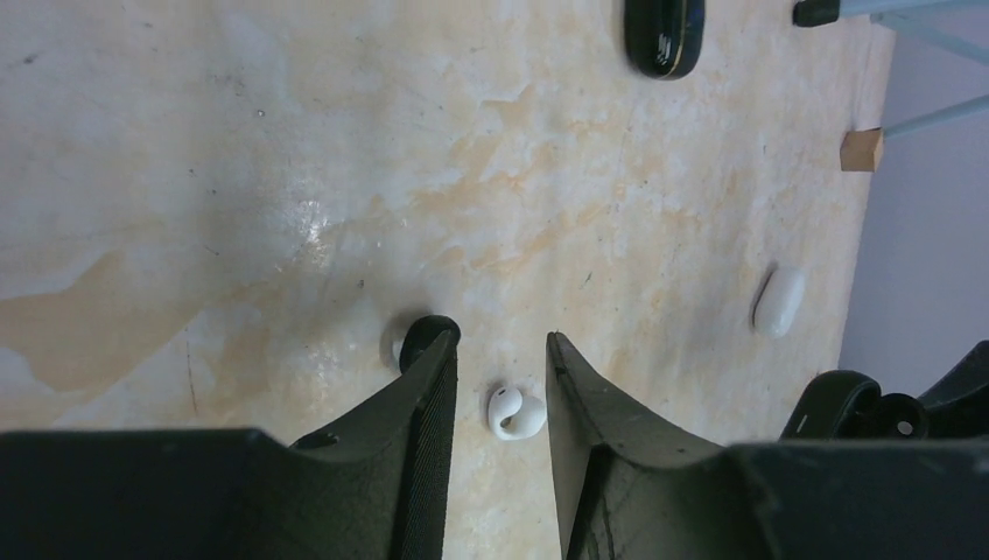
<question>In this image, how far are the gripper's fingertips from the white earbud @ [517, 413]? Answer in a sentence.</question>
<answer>The straight-line distance between the gripper tips and the white earbud @ [517, 413] is 3.0 inches.</answer>
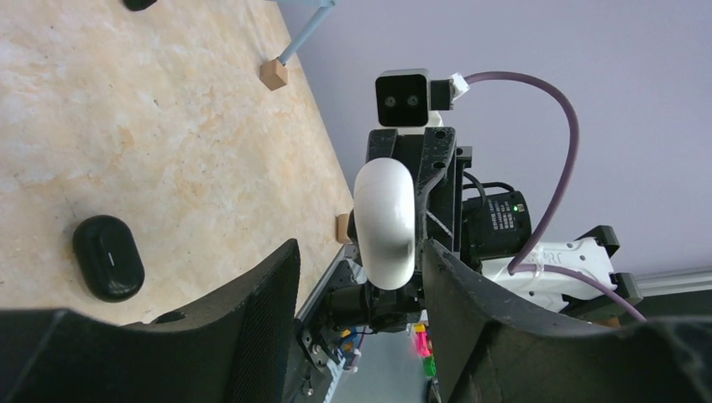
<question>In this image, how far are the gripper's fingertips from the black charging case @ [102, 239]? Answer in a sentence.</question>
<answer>The straight-line distance between the gripper tips and the black charging case @ [102, 239] is 8.7 inches.</answer>
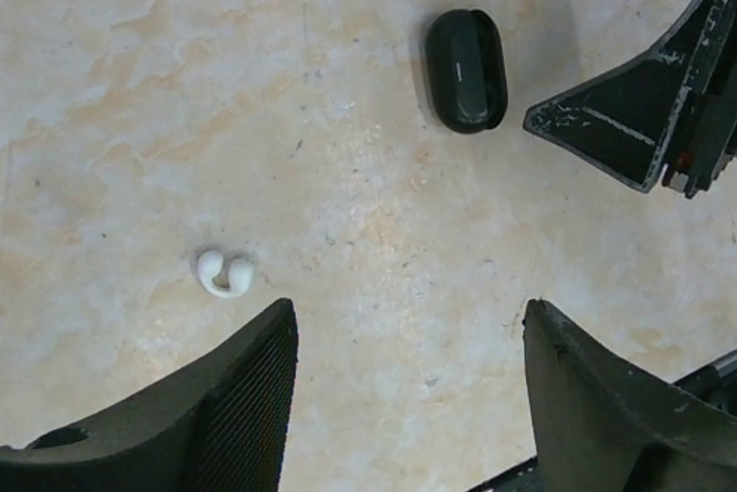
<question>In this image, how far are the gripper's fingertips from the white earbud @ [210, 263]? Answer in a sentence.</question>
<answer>The straight-line distance between the gripper tips and the white earbud @ [210, 263] is 7.6 inches.</answer>
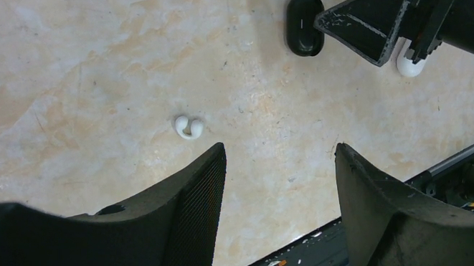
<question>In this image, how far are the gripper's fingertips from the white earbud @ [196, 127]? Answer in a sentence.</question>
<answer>The straight-line distance between the gripper tips and the white earbud @ [196, 127] is 7.1 inches.</answer>
